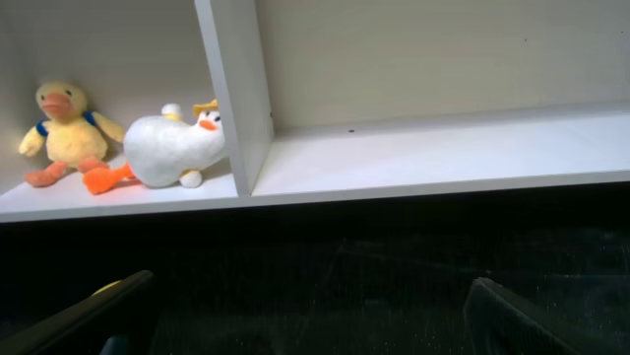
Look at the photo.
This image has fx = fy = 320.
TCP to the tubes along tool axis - not in the image
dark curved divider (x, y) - no dark curved divider in view
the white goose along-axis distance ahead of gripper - 22.4 centimeters
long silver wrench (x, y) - not in frame
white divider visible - yes
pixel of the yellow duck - x=60, y=120
